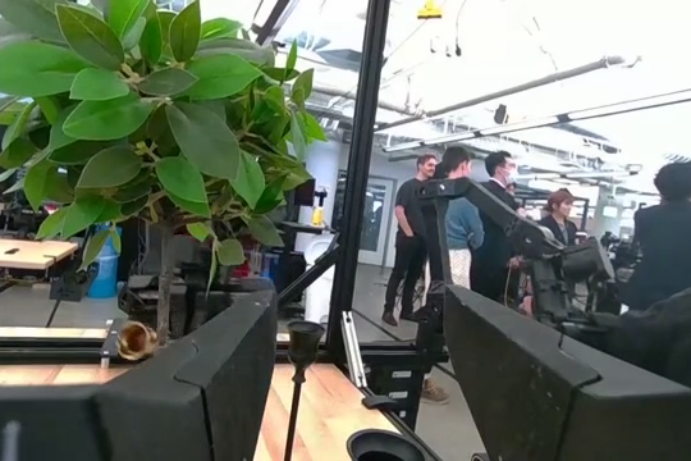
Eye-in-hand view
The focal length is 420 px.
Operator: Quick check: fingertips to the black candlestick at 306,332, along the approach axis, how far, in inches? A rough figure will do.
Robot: 7
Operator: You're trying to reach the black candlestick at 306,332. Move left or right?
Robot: left
